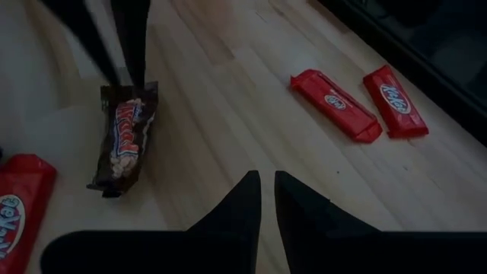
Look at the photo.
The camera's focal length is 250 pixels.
Suppose something hits the dark brown candy bar at (129, 103) on the side opposite the red candy bar at (355, 121). Does the dark brown candy bar at (129, 103) move right or left in the image? right
Which direction, right or left, is a sideways-moving arm going if it passes over the red candy bar at (355, 121) before the dark brown candy bar at (129, 103)? left
